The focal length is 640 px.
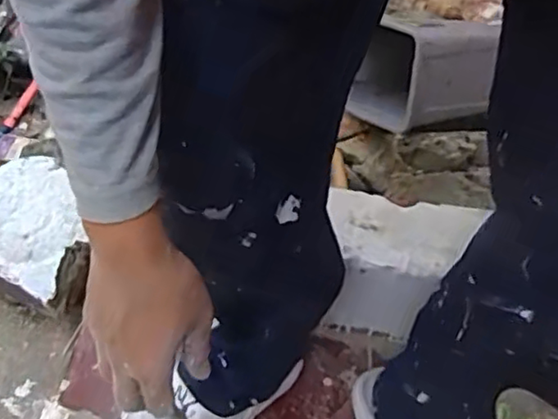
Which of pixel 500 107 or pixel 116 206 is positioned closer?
pixel 116 206

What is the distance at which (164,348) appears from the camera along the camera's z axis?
40.0 cm

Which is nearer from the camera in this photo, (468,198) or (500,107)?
(500,107)

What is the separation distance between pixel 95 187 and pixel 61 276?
49.3 cm

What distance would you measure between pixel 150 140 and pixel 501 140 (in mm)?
312

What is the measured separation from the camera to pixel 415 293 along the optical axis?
86.3 centimetres

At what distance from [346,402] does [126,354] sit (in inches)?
20.76

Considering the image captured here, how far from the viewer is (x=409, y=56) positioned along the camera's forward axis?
1.108m

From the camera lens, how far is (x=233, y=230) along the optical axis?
1.752ft

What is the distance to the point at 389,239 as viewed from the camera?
834mm

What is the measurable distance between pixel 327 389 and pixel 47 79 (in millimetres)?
651

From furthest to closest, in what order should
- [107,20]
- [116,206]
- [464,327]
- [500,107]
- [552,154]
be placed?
1. [464,327]
2. [500,107]
3. [552,154]
4. [116,206]
5. [107,20]

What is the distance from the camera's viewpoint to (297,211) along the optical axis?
59.8 cm

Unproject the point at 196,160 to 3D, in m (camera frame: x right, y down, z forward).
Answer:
(-0.061, -0.036, 0.465)

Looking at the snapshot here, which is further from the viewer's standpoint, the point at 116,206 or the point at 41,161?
the point at 41,161

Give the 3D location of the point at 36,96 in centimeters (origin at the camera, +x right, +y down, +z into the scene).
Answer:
(-48.0, -22.3, 121.9)

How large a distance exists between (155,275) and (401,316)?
0.596 m

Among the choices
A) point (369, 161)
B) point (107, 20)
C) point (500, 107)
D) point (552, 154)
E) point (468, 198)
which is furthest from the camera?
point (369, 161)

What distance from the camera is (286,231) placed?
58.8 centimetres

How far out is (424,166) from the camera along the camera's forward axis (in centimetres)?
114.9

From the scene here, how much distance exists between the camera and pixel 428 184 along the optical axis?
113.8 cm

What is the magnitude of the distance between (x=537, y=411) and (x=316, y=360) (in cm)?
57.1

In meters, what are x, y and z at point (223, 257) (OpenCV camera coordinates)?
(-0.048, 0.041, 0.545)
